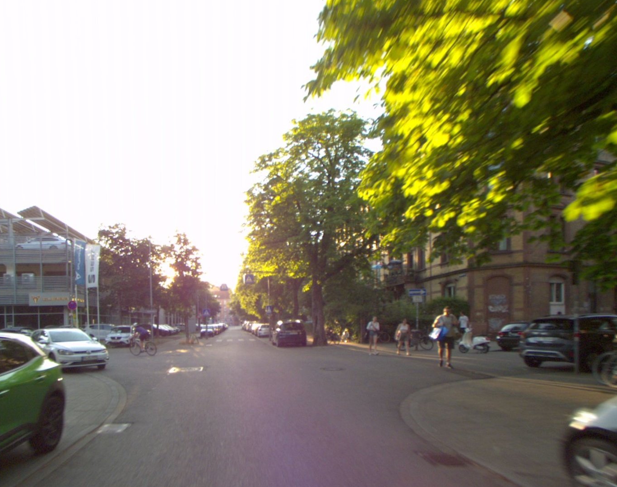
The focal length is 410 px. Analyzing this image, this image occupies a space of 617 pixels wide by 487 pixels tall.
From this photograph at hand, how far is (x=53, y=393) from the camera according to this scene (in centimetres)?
441

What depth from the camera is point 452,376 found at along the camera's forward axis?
11925mm

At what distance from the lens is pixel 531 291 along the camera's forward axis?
2668 centimetres

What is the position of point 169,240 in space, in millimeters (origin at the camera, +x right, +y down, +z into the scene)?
(-11096, -364, 32075)

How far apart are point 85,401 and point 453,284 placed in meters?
27.0

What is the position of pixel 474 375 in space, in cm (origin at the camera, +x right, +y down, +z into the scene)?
(462, 377, 1212)

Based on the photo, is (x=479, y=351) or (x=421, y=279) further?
(x=421, y=279)

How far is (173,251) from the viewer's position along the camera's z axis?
30.9 meters

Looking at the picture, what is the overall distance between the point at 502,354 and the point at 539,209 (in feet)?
28.0

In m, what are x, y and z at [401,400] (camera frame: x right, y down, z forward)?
(1.90, 3.26, 8.54)

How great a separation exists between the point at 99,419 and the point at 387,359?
1248 cm

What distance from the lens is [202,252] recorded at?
102 feet

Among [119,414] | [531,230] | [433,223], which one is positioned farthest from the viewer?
[531,230]

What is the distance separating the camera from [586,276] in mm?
12955

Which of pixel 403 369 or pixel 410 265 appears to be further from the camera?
pixel 410 265

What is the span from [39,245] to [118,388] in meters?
25.9

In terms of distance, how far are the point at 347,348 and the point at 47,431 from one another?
65.9ft

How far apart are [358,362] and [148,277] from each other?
2015cm

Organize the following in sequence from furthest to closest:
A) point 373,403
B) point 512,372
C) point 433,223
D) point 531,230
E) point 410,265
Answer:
point 410,265 > point 531,230 > point 512,372 > point 433,223 > point 373,403

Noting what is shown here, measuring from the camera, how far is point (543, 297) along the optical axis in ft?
89.0

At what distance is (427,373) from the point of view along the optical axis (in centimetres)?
1245

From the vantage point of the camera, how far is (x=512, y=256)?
27.4m

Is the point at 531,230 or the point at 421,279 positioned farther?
the point at 421,279
